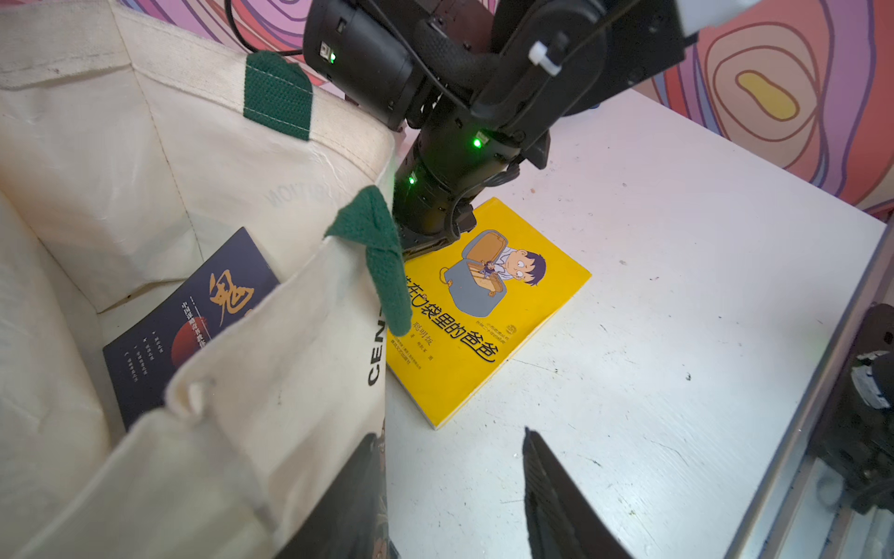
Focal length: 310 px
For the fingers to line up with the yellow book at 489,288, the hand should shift 43 millimetres right.
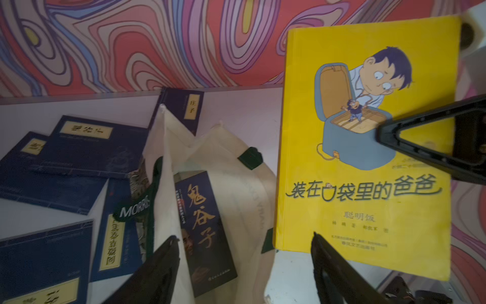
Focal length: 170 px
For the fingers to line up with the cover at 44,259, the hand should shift 348 millimetres left.
